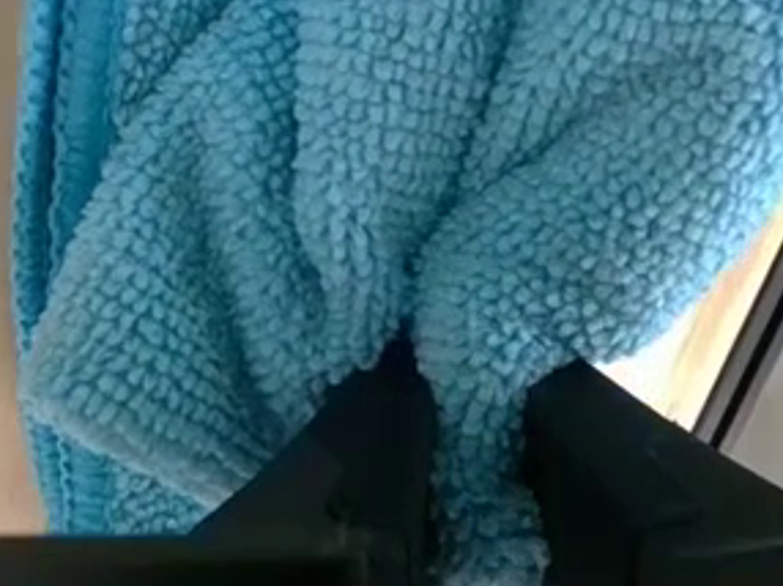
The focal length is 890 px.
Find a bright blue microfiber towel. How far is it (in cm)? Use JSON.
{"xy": [505, 58], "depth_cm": 8.7}
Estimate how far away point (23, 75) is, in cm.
8.7
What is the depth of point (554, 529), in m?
0.076
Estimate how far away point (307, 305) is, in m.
0.091
